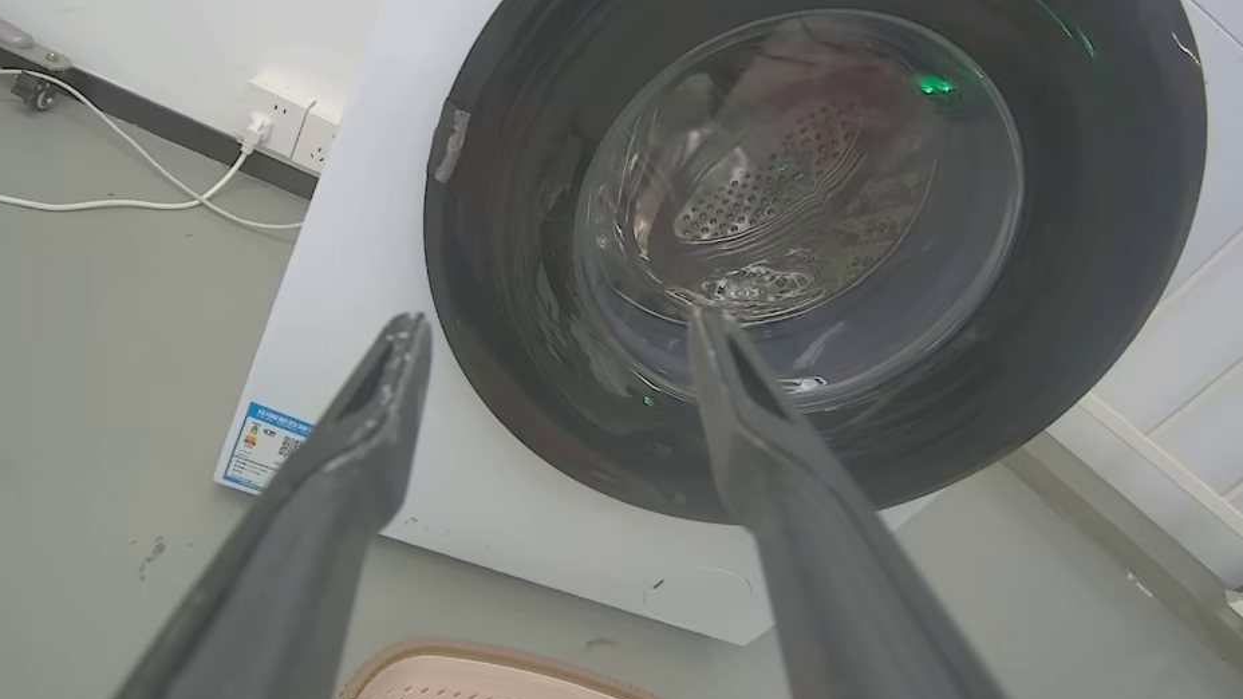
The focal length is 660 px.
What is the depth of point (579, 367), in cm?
51.4
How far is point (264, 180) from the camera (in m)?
1.124
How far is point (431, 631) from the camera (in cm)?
63.3
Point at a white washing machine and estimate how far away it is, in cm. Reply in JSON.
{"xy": [706, 10], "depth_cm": 37.7}
